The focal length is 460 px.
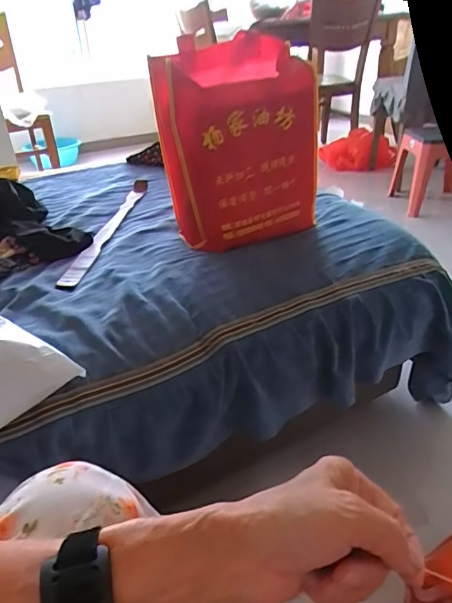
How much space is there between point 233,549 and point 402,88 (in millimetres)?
2607

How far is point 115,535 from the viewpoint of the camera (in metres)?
0.259

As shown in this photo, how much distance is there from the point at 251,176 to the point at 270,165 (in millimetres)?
40

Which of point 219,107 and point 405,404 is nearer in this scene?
point 219,107

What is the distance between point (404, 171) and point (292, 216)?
5.710 ft

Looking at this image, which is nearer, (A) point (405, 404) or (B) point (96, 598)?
(B) point (96, 598)

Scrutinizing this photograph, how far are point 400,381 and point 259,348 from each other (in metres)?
0.526

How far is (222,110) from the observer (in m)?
0.729

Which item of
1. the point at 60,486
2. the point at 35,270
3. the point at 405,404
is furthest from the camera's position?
the point at 405,404

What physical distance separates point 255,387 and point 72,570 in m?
0.420

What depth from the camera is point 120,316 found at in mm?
654

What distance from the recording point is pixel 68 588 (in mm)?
238

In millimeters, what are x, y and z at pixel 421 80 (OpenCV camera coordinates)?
(917, -1039, 2170)

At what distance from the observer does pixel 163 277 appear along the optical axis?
2.447 feet

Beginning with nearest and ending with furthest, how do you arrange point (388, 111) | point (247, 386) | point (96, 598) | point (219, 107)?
point (96, 598), point (247, 386), point (219, 107), point (388, 111)

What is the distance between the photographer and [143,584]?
0.799 feet

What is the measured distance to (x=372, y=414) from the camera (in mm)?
1023

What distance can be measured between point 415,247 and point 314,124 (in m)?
0.288

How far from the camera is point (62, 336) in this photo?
24.67 inches

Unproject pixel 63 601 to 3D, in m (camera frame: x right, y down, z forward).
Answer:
(-0.082, 0.152, 0.235)

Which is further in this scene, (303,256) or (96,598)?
(303,256)

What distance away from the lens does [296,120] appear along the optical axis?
797 millimetres

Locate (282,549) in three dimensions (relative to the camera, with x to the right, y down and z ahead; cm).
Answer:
(3.0, 13.0, 24.2)
